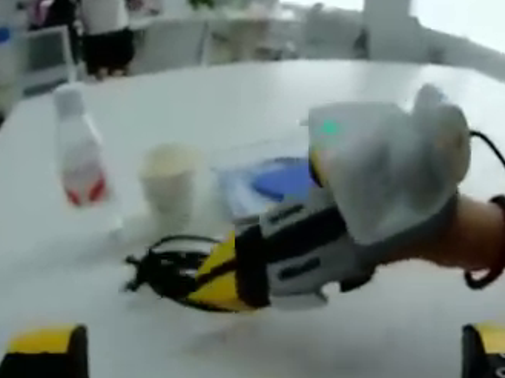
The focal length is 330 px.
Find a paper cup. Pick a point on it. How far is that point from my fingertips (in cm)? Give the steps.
Where the fingertips would meet: pixel (266, 317), depth ≈ 12.4 cm
Paper cup: pixel (169, 169), depth ≈ 31.6 cm
Ahead = object depth − fingertip depth = 31.6 − 12.4 = 19.2 cm
Right of the fingertips ≈ -10.1 cm
Down from the fingertips ≈ -7.2 cm
Straight-line distance = √(ahead² + right² + down²) = √(19.2² + (-10.1)² + (-7.2)²) = 22.9 cm
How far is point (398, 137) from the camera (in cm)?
12.6
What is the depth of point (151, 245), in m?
0.330
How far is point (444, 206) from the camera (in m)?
0.146
